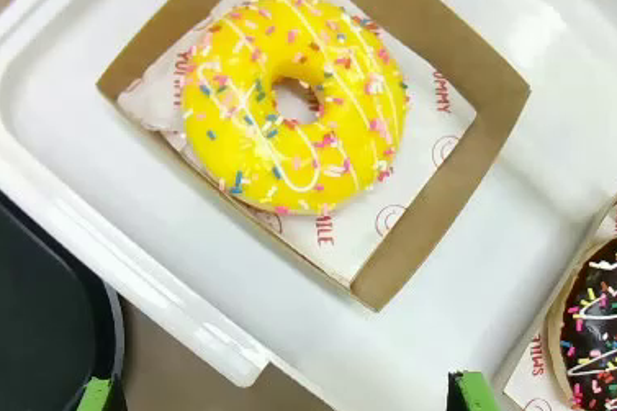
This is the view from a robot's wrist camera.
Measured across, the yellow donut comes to 0.09 metres.
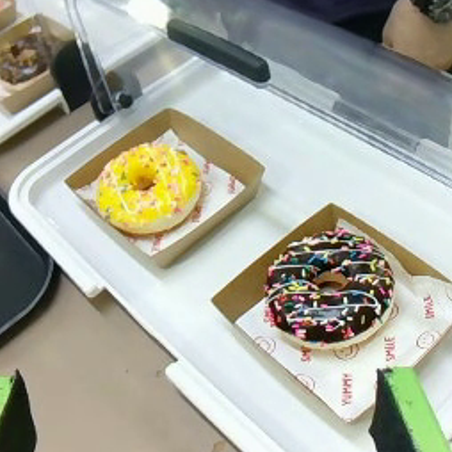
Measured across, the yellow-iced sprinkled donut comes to 0.09 metres.
